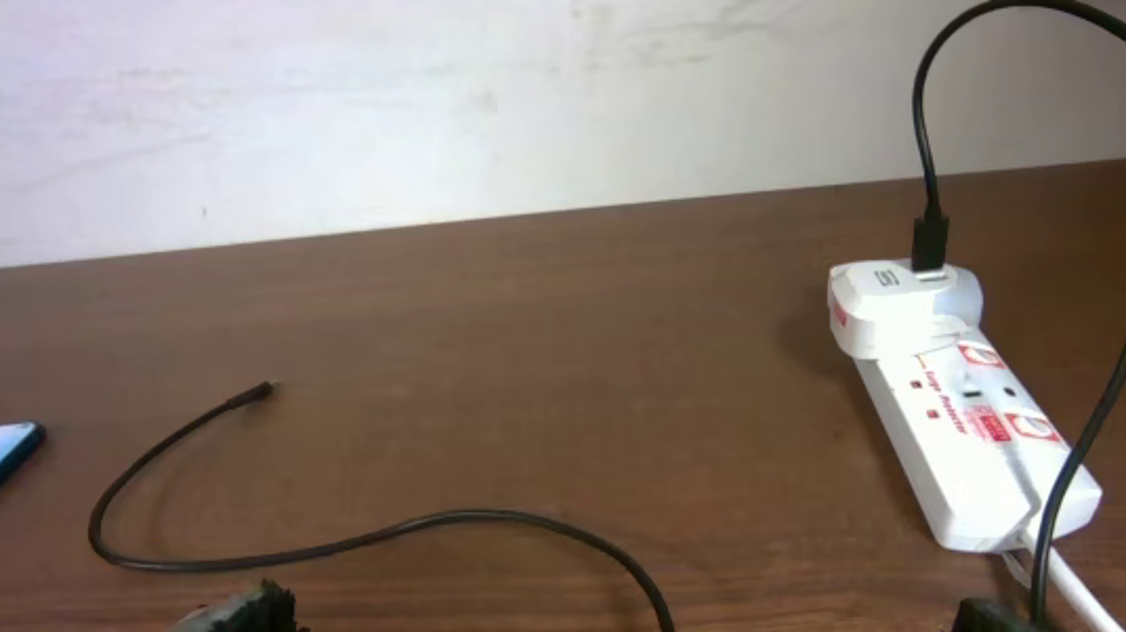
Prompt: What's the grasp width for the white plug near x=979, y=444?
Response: 3 inches.

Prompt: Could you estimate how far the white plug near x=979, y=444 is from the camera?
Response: 11 inches.

